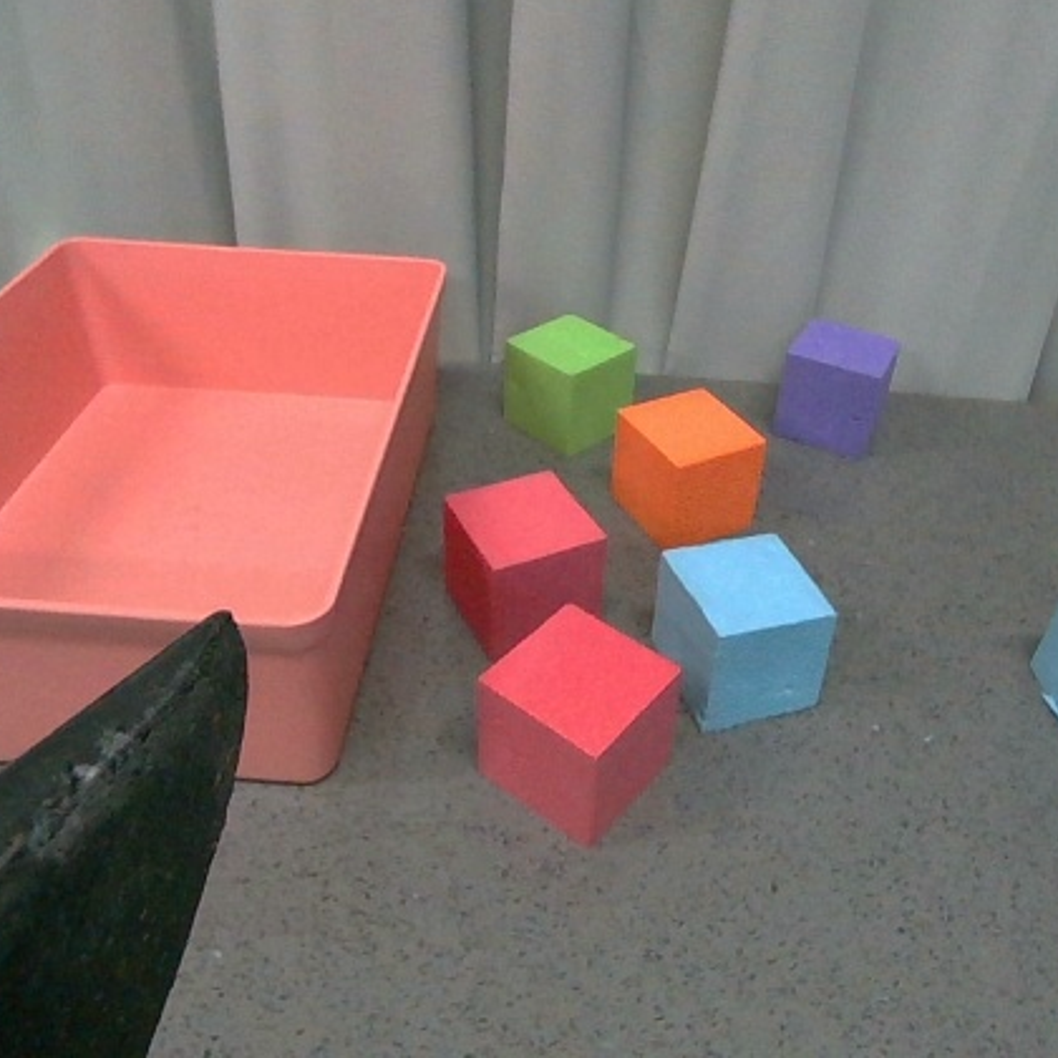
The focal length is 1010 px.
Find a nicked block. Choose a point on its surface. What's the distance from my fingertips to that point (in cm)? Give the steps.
Where the fingertips would meet: pixel (667, 650), depth ≈ 10.2 cm
Nicked block: pixel (580, 704), depth ≈ 38.4 cm
Forward = object depth − fingertip depth = 38.4 − 10.2 = 28.2 cm
Right of the fingertips ≈ -0.5 cm
Down from the fingertips ≈ 7.2 cm
Straight-line distance = √(forward² + right² + down²) = √(28.2² + (-0.5)² + 7.2²) = 29.1 cm
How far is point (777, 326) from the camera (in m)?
0.70
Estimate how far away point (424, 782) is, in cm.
41.9
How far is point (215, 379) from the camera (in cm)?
66.9
